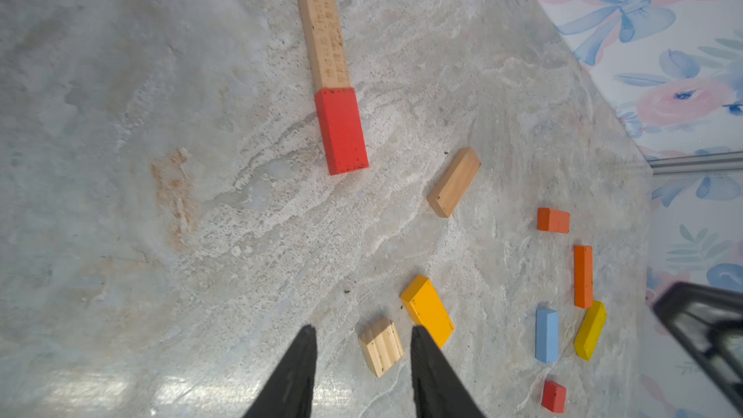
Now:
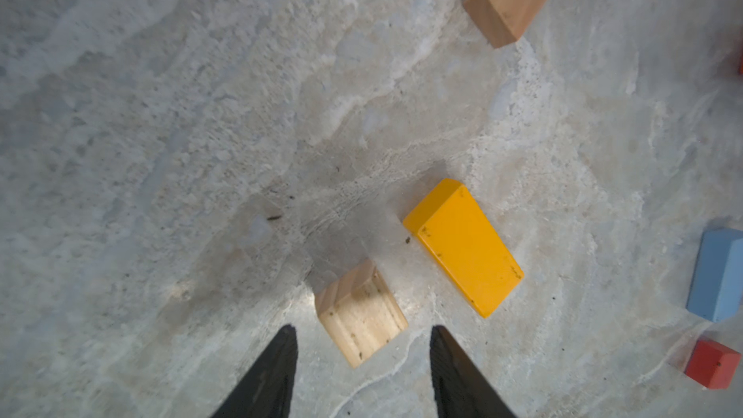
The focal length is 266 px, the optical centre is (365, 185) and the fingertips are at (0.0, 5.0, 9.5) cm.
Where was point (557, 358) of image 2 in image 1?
[472, 388]
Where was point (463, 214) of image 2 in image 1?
[429, 292]
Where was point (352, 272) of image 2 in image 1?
[377, 323]
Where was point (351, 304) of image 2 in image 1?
[381, 337]
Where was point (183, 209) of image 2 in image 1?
[311, 285]
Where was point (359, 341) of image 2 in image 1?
[382, 360]
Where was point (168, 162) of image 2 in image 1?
[310, 262]
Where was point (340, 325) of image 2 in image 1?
[375, 350]
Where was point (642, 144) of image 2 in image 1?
[501, 261]
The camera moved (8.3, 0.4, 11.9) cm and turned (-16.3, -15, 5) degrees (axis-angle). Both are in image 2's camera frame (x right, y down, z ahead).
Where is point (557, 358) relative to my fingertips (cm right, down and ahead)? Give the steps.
Match in image 1: (472, 388)
Lens distortion: small, but non-square pixels can throw off triangulation
Depth by eye ≈ 17.1 cm
Right of the camera ≈ 12.5 cm
Down from the camera ≈ 10.5 cm
From the fingertips = (right, down, depth) - fingertips = (12.5, 10.5, 17.1) - (0.0, 5.0, 9.5) = (12.5, 5.5, 7.6) cm
Between the fingers? no
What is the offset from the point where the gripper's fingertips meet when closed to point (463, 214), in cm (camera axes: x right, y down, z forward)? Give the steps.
Match in image 1: (429, 292)
Lens distortion: small
Corrected for the turn = (429, 292) rotated by (16.3, 15, -5) degrees = (509, 208)
Shift in x = 509 - 463 = 46 px
Pixels from centre = 509 - 365 = 144 px
Depth = (focal length * move right - pixels from centre * move ahead) / shift = (266 * 8.3 - 144 * 11.9) / 46 = (2207.8 - 1713.6) / 46 = 494.2 / 46 = 10.7 cm
Right of the camera = (x - centre x) * depth / focal length = (463 - 365) * 10.7 / 266 = 3.9 cm
Down from the camera = (y - centre y) * depth / focal length = (214 - 185) * 10.7 / 266 = 1.2 cm
From the fingertips = (right, down, depth) - fingertips = (3.9, 1.2, 10.7) - (0.0, 5.0, 9.5) = (3.9, -3.8, 1.2) cm
Between the fingers? no
